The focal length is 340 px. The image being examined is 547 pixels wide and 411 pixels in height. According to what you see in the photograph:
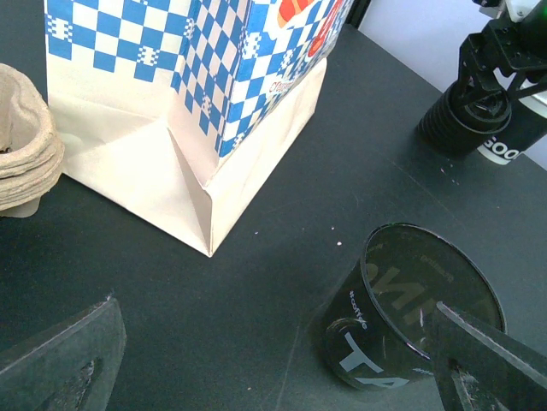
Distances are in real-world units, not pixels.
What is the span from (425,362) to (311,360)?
0.296ft

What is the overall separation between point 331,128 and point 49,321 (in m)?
0.37

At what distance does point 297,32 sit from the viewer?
0.568 ft

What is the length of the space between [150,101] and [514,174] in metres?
0.56

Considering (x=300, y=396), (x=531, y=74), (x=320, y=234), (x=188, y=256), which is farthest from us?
(x=531, y=74)

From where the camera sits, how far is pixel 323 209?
33.4 cm

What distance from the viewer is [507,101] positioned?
0.46 meters

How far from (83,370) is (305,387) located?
169 millimetres

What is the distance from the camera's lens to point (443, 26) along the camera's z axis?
691 millimetres

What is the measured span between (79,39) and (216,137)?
9.8 cm

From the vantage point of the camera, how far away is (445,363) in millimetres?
85

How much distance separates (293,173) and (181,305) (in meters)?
0.18

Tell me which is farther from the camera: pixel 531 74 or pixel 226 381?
pixel 531 74

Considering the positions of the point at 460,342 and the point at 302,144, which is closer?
the point at 460,342

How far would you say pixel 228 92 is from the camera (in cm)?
16.8

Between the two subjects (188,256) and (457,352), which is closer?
(457,352)

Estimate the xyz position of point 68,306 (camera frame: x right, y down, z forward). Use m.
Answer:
(-0.126, 0.060, 0.203)

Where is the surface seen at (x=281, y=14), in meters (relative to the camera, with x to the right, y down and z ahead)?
(0.003, -0.088, 0.151)

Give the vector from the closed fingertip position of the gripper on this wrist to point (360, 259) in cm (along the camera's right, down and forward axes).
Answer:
(4.6, -0.5, 8.8)

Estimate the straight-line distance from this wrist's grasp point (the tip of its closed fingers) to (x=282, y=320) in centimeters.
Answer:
15.4

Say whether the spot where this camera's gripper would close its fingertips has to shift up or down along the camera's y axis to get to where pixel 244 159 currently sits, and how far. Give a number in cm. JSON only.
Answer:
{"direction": "up", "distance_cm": 6.7}

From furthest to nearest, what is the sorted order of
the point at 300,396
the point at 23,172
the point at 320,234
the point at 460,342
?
the point at 320,234 → the point at 300,396 → the point at 23,172 → the point at 460,342

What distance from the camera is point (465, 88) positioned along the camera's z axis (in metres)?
0.43

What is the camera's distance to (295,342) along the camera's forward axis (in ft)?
0.77

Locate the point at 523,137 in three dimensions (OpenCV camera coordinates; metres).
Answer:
(0.373, -0.106, 0.496)

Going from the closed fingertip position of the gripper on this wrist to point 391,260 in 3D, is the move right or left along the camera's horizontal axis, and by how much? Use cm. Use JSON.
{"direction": "right", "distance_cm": 8.0}

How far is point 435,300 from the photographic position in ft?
0.73
